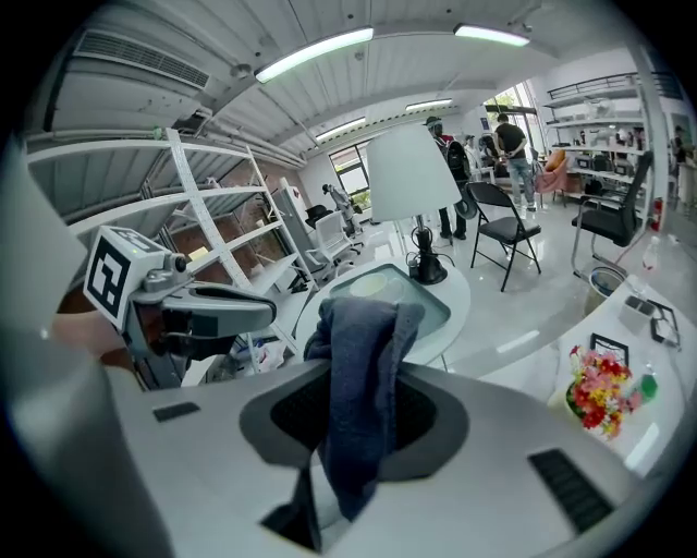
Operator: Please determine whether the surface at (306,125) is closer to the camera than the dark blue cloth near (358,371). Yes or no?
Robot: no
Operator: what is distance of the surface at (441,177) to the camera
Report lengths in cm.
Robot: about 25.9 cm
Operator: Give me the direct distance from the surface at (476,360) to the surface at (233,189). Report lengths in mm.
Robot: about 2129 mm
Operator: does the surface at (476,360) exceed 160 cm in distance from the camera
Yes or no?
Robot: no
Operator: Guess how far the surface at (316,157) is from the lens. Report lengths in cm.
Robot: about 424.4 cm
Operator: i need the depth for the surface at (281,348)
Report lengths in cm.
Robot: about 113.4 cm
